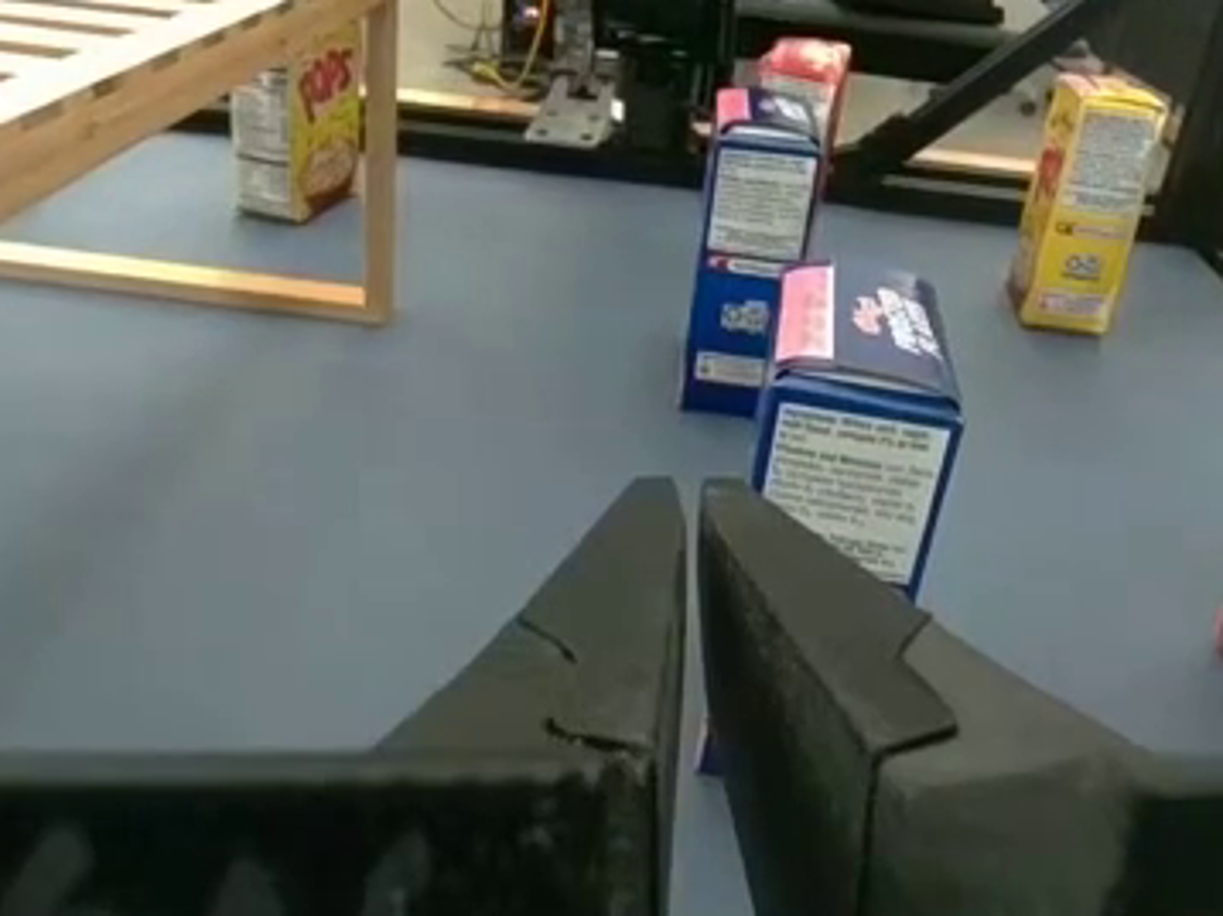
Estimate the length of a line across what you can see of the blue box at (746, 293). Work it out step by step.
Actual span ≈ 13.1 cm
Endpoints: (730, 411), (775, 96)
Span in pixels = √((775 - 730)² + (411 - 96)²) = 318 px
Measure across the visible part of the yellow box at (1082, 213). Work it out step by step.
Actual span ≈ 12.6 cm
Endpoints: (1055, 324), (1115, 79)
Span in pixels = √((1115 - 1055)² + (324 - 79)²) = 252 px
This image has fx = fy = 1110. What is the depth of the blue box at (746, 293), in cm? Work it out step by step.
Distance = focal length × actual span / span in pixels = 1110 × 13.1 / 318 = 45.7 cm
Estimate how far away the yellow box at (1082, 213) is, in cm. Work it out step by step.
Distance = focal length × actual span / span in pixels = 1110 × 12.6 / 252 = 55.5 cm
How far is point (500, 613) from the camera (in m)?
0.346
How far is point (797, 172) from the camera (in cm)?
42.0
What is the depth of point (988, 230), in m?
0.719
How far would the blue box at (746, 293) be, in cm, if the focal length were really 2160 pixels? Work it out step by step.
Distance = focal length × actual span / span in pixels = 2160 × 13.1 / 318 = 89.0 cm
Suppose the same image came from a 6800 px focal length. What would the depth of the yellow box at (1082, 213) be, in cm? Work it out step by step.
Distance = focal length × actual span / span in pixels = 6800 × 12.6 / 252 = 340.0 cm
